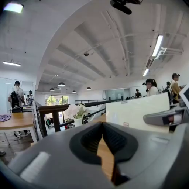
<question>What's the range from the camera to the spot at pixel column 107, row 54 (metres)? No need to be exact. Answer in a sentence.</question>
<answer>From the lens, the spot at pixel column 107, row 54 is about 2.8 m away.</answer>
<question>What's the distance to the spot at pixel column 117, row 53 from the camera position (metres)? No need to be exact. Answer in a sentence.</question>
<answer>The spot at pixel column 117, row 53 is at a depth of 2.6 m.</answer>
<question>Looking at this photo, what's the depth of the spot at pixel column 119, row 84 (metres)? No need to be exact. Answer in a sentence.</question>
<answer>From the viewpoint of this photo, the spot at pixel column 119, row 84 is 5.5 m away.</answer>
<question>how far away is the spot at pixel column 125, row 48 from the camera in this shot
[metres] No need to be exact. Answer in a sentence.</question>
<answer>From where the picture was taken, the spot at pixel column 125, row 48 is about 2.0 m away.</answer>
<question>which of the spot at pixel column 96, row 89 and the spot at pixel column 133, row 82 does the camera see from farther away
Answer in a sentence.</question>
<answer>Of the spot at pixel column 96, row 89 and the spot at pixel column 133, row 82, the camera is farther from the spot at pixel column 96, row 89.</answer>
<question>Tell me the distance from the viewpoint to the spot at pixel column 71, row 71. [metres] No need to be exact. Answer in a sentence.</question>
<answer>Looking through the camera, the spot at pixel column 71, row 71 is about 4.4 m away.</answer>
